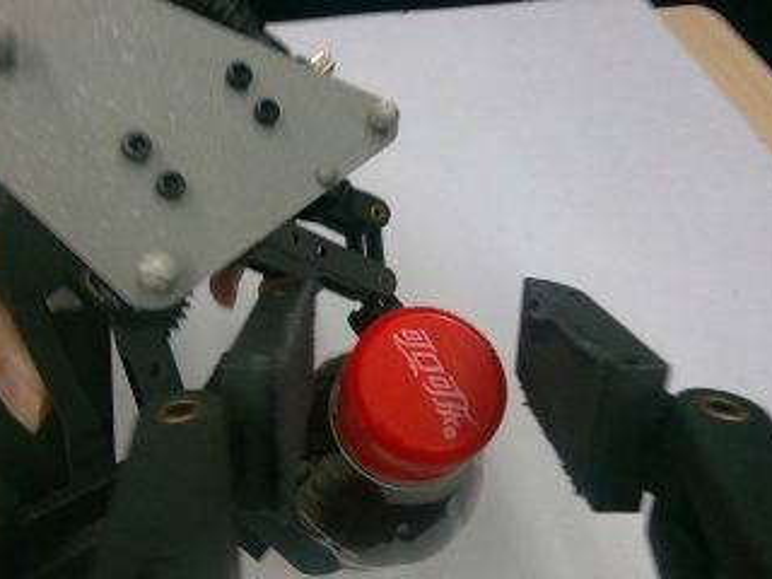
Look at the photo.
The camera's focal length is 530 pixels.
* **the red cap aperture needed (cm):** 3
